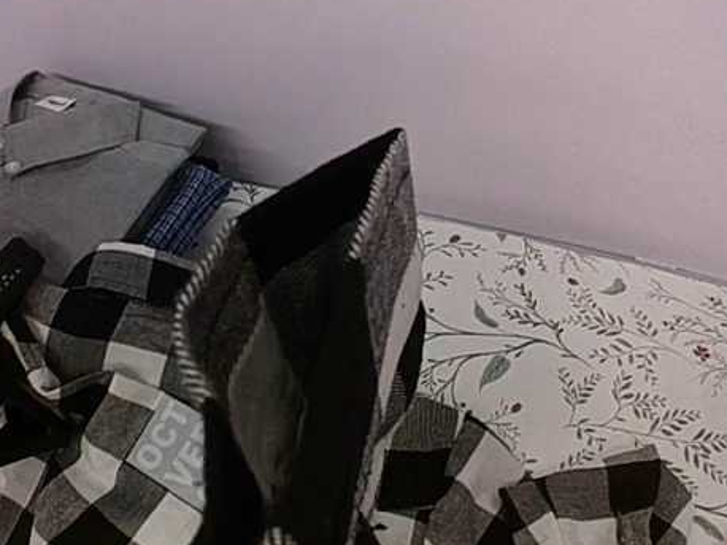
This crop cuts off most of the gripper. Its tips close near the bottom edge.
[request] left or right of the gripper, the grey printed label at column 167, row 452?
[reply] left
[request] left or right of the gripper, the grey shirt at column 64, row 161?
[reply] left
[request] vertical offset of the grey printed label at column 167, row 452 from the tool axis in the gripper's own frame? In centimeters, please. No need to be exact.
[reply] down by 15 cm
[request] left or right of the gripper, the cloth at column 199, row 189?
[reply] left
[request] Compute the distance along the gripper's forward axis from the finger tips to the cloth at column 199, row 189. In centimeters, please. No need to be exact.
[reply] 32 cm
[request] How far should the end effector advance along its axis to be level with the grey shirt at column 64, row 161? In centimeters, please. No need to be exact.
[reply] 31 cm
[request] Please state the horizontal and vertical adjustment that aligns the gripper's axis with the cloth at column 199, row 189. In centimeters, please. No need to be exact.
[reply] left by 7 cm; down by 4 cm
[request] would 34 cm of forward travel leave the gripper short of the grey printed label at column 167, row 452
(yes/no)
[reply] no
